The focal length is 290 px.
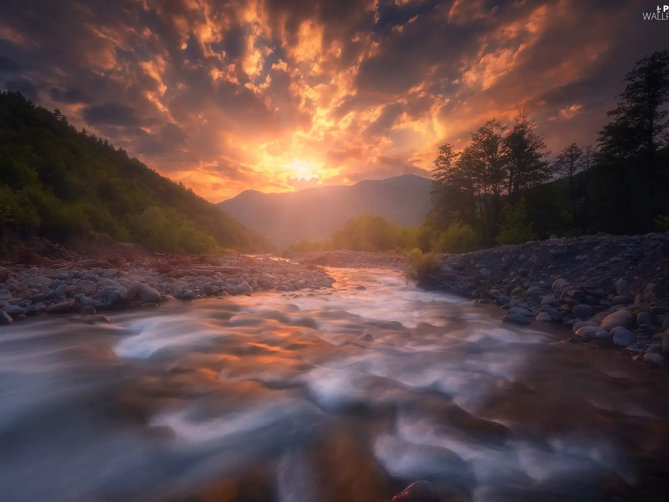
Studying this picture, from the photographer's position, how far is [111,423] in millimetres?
2628

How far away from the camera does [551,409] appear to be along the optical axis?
3.26 meters

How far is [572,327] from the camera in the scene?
586 cm

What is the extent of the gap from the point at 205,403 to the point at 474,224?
24.9 meters

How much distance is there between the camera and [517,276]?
28.4 feet

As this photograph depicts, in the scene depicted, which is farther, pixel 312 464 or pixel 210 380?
pixel 210 380

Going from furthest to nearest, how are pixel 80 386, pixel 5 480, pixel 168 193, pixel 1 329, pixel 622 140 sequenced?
1. pixel 168 193
2. pixel 622 140
3. pixel 1 329
4. pixel 80 386
5. pixel 5 480

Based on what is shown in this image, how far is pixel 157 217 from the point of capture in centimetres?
1822

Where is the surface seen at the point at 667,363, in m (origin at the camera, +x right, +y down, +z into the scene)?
(4.20, 1.43, 4.17)

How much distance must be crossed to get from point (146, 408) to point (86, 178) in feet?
81.1

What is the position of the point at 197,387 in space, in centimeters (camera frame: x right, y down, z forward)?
(-167, 164, 340)

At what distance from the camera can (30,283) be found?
6011 millimetres

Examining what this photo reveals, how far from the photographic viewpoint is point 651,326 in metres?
5.04

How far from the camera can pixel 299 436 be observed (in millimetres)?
2687

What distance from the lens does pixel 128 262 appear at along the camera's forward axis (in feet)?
37.9

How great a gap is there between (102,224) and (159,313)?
510 inches

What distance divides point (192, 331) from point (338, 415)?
3408mm

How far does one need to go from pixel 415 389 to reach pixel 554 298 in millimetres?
4964

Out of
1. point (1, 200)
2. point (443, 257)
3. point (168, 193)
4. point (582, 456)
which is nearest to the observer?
point (582, 456)

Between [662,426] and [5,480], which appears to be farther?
[662,426]

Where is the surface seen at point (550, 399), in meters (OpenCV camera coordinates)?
(2.33, 1.62, 3.44)

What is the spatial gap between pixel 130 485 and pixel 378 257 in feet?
73.3

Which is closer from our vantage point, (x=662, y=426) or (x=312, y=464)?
(x=312, y=464)
